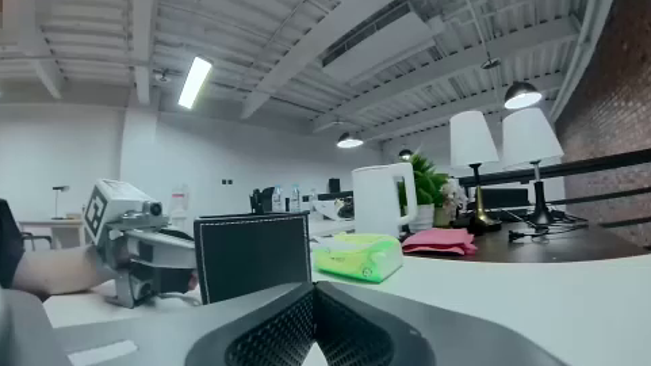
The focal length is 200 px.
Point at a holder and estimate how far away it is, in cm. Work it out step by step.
Position in the image: (252, 252)
Opposite edges: (196, 260), (309, 253)
Size in pixels = √((309 - 196)² + (260 - 253)²) = 113 px
Physical size ≈ 8.3 cm
Depth = focal length · physical size / size in pixels = 200 · 8.3 / 113 = 14.7 cm
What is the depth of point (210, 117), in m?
3.644
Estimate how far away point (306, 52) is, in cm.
242.6
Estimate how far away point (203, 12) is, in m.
1.801
